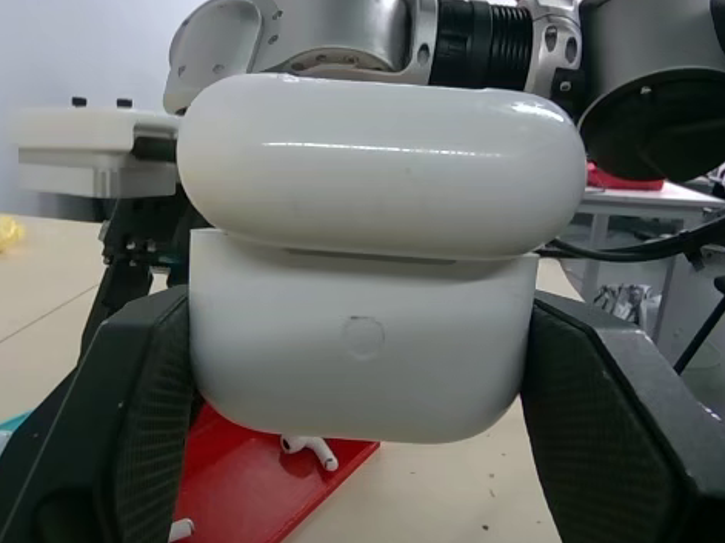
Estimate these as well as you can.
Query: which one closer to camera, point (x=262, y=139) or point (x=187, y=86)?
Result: Point (x=262, y=139).
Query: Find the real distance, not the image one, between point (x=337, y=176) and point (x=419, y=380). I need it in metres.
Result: 0.031 m.
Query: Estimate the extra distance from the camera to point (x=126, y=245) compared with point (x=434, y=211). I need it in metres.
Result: 0.152 m.
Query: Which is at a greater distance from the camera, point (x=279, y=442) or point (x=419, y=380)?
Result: Point (x=279, y=442).
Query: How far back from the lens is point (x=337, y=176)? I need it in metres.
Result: 0.075 m.
